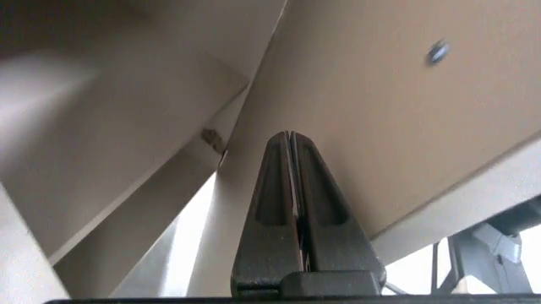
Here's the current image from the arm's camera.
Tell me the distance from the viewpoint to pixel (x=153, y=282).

24.8 inches.

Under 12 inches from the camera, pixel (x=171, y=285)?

No.

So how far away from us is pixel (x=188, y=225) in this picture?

29.0 inches.

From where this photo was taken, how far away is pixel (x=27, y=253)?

7.4 inches.

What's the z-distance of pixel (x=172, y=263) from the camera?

26.5 inches.

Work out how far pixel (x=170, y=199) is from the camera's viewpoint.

23.1 inches.

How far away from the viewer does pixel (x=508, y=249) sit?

15.8 inches.

